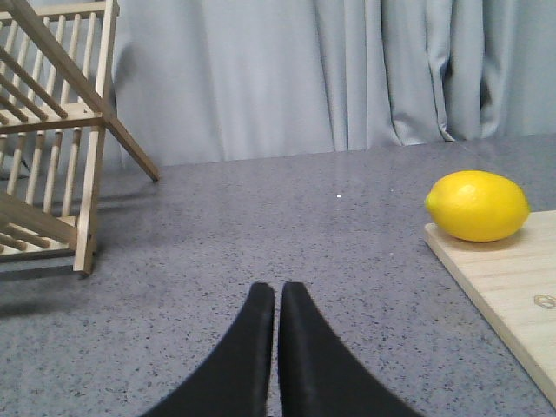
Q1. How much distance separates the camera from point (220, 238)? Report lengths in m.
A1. 0.492 m

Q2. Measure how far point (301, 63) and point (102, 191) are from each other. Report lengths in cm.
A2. 37.9 cm

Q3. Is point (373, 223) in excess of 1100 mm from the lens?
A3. no

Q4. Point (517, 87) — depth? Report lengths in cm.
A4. 73.6 cm

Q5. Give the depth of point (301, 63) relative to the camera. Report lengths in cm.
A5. 70.2 cm

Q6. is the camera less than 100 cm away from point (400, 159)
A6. yes

